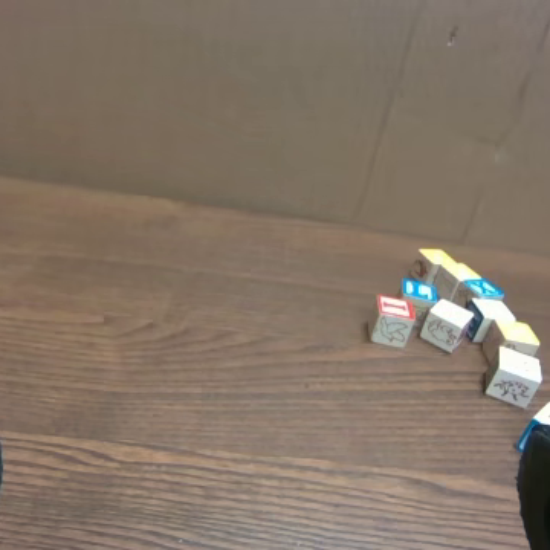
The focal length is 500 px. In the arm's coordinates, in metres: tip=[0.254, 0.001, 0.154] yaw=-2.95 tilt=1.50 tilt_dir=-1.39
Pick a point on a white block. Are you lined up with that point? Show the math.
White block: pixel (514, 372)
Where the gripper would land if lowered vertically: below the image
Offset right in the image ≈ 0.220 m
Offset up in the image ≈ 0.216 m
Image right, in the arm's axes = (cos(yaw), sin(yaw)) = (cos(-2.95), sin(-2.95)) = (-0.982, -0.190)
Image up, in the arm's axes = (-sin(yaw), cos(yaw)) = (0.190, -0.982)
Move = offset right × image right + offset up × image up = 0.220 × (-0.982, -0.190) + 0.216 × (0.190, -0.982) = (-0.175, -0.254) m
Goal = tip + move = (0.254, 0.001) + (-0.175, -0.254) = (0.079, -0.253) m
Length of the move = √((-0.175)² + (-0.254)²) = 0.308 m
Lined up (within 0.02 m)? 0.308 ≥ 0.02, so no
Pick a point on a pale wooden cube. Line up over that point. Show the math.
Pale wooden cube: pixel (511, 333)
Where the gripper would land if lowered vertically: below the image
Offset right in the image ≈ 0.240 m
Offset up in the image ≈ 0.264 m
Image right, in the arm's axes = (cos(yaw), sin(yaw)) = (cos(-2.95), sin(-2.95)) = (-0.982, -0.190)
Image up, in the arm's axes = (-sin(yaw), cos(yaw)) = (0.190, -0.982)
Move = offset right × image right + offset up × image up = 0.240 × (-0.982, -0.190) + 0.264 × (0.190, -0.982) = (-0.186, -0.305) m
Goal = tip + move = (0.254, 0.001) + (-0.186, -0.305) = (0.068, -0.304) m
Length of the move = √((-0.186)² + (-0.305)²) = 0.357 m
Already lined up (within 0.02 m)? 0.357 ≥ 0.02, so no
